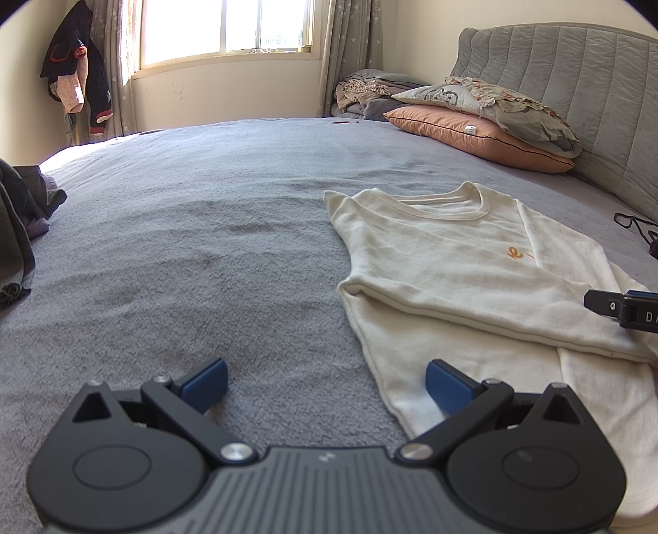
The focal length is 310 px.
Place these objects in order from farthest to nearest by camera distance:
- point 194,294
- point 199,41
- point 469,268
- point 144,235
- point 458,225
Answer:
point 199,41 > point 458,225 > point 144,235 > point 469,268 > point 194,294

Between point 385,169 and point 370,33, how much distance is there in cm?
222.7

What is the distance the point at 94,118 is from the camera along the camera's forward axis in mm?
1435

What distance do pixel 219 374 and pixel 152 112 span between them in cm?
250.1

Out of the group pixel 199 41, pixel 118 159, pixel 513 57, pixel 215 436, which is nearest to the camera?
pixel 215 436

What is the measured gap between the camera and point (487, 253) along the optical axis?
0.237 m

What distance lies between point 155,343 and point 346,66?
2452 millimetres

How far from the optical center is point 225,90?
6.064 ft

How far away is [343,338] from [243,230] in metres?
0.151

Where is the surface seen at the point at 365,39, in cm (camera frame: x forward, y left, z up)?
(176.0, -29.5, 191.9)

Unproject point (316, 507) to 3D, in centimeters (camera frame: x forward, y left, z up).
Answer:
(4.3, 0.2, -3.7)

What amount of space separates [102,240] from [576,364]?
0.400 metres

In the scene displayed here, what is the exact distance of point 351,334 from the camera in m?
0.167

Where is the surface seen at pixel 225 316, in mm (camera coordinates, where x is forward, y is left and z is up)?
(173, 59, -16)

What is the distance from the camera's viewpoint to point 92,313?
161 millimetres

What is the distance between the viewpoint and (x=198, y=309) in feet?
0.574

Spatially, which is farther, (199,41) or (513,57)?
(199,41)

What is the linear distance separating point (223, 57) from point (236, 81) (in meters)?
0.231

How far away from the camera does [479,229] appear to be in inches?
11.27

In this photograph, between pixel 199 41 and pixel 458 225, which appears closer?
pixel 458 225

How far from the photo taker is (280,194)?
33.5 cm

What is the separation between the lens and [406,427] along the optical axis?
0.119 metres

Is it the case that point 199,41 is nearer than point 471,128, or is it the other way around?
point 471,128
